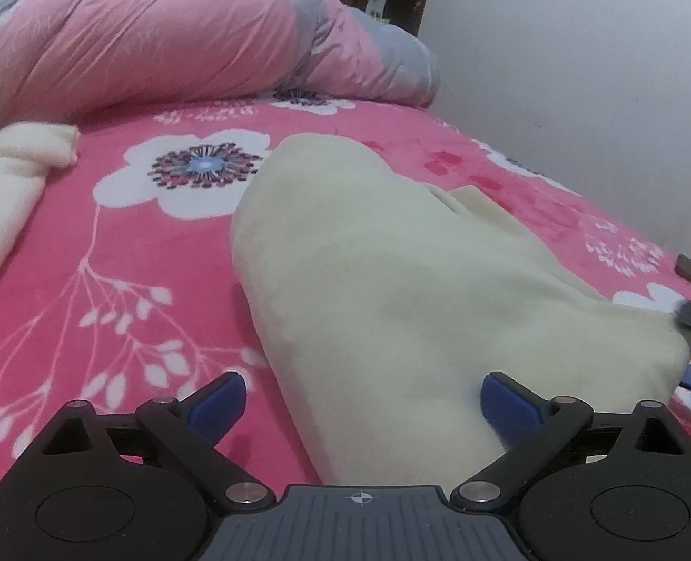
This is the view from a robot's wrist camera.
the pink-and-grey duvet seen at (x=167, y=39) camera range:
18.1 inches
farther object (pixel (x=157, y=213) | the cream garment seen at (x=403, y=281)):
pixel (x=157, y=213)
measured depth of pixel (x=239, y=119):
22.3 inches
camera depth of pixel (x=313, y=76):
29.3 inches
